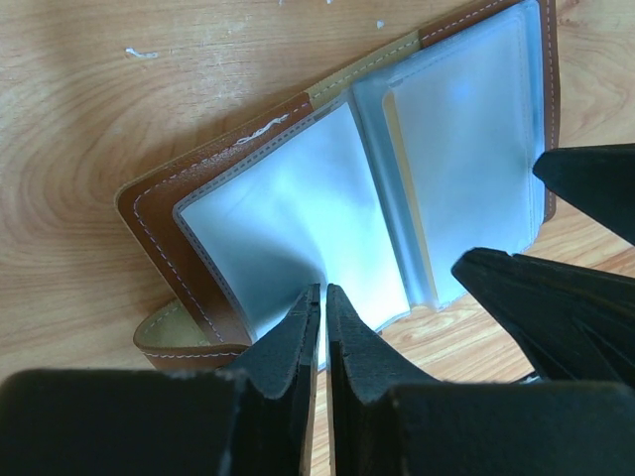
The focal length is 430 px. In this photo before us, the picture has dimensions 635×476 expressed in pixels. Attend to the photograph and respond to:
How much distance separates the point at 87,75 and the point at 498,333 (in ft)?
0.714

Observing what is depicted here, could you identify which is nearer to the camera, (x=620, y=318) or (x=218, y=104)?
(x=620, y=318)

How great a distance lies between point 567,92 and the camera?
17.8 cm

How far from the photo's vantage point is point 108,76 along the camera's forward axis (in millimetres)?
100

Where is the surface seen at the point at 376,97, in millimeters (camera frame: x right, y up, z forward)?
(17, 40, 123)

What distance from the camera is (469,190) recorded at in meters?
0.151

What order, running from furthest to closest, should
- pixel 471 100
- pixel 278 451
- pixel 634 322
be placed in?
pixel 471 100, pixel 634 322, pixel 278 451

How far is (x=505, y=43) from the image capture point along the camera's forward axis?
0.135m

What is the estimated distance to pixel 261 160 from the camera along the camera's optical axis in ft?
0.383

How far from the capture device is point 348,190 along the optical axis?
13.6 centimetres

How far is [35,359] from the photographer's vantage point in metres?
0.118

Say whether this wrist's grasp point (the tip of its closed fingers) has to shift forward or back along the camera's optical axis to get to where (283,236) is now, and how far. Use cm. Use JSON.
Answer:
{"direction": "back", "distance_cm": 2.0}

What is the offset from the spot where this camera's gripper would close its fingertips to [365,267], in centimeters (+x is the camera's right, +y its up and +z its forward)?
(1.6, 0.9, 0.2)

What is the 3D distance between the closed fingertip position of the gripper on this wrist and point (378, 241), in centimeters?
2.7

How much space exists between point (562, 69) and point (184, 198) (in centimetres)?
15.8

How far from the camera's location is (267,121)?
0.378 feet

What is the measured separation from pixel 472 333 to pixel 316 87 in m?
0.154

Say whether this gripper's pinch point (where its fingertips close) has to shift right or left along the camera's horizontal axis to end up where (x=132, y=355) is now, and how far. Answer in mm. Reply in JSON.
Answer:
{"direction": "left", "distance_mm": 58}

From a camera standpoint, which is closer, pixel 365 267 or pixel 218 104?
pixel 218 104

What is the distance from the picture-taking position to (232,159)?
0.370ft

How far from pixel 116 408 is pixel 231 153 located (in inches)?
3.47

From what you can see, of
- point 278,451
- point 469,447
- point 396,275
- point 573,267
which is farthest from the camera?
point 396,275

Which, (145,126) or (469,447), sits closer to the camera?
(469,447)

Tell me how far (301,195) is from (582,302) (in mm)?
78

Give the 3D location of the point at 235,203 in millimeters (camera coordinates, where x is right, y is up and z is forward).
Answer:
(-22, 9, 117)

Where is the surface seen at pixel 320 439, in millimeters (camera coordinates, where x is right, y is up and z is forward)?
(2, -91, 192)

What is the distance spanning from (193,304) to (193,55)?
68mm
